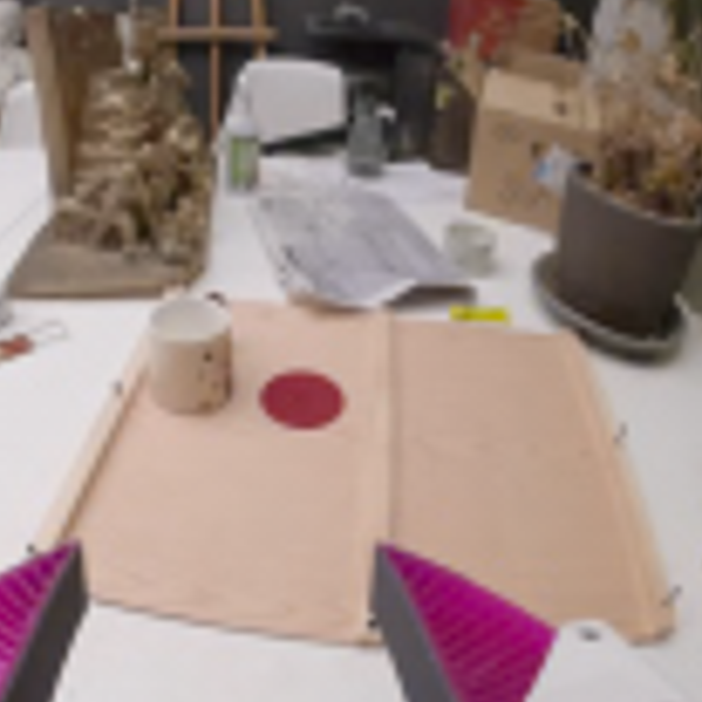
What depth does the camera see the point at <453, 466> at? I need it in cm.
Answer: ~59.2 cm
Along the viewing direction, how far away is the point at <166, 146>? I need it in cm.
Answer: ~85.3 cm
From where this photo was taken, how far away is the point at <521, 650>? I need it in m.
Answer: ~0.108 m
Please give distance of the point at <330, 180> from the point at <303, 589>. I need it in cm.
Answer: ~88.6 cm
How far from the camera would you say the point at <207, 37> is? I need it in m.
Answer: ~2.345 m
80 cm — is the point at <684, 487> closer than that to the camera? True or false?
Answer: True
